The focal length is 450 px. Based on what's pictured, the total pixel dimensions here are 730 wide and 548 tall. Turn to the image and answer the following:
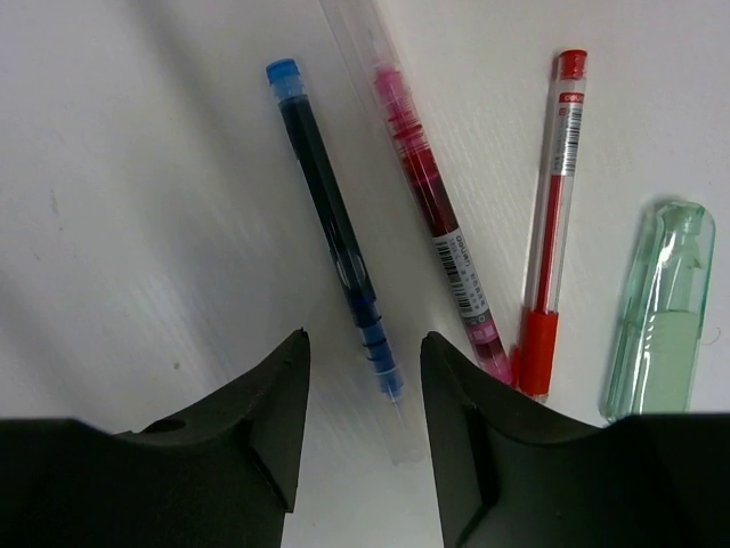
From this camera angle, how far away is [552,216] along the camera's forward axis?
150 millimetres

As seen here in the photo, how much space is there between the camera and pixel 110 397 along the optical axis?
15.4cm

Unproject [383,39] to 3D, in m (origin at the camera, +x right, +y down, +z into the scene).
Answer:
(0.003, -0.073, 0.136)

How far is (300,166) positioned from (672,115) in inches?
4.89

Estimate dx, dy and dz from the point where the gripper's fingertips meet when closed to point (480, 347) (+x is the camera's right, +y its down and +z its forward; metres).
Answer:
(0.040, 0.002, 0.006)

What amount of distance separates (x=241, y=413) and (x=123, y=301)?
0.09 meters

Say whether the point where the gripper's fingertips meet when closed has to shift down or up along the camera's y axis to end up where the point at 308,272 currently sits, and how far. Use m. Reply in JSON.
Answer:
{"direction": "up", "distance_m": 0.024}

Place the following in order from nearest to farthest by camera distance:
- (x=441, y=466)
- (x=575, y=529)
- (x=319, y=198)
(x=575, y=529), (x=441, y=466), (x=319, y=198)

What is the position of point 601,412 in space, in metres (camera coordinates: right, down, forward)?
(0.087, 0.050, 0.169)

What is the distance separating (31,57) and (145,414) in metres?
0.12

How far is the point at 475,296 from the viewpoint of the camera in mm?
150

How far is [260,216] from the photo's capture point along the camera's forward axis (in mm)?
145

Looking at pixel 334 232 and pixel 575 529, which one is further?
pixel 334 232

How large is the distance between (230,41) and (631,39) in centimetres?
12.6

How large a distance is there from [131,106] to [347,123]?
6.6 centimetres

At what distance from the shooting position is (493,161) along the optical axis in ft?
0.48

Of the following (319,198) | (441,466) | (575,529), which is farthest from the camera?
(319,198)

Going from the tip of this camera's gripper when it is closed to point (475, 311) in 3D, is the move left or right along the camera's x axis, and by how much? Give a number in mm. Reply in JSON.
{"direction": "right", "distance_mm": 37}

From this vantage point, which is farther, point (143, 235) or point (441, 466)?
point (143, 235)

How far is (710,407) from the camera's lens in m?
0.17

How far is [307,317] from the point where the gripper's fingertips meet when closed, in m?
0.02

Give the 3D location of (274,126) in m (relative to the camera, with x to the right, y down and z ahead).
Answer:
(-0.031, -0.048, 0.140)

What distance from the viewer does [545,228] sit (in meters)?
0.15

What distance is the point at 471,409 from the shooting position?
0.09 metres

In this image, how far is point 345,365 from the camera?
0.16 meters

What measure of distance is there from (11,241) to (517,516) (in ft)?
0.54

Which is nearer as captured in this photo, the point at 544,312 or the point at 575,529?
the point at 575,529
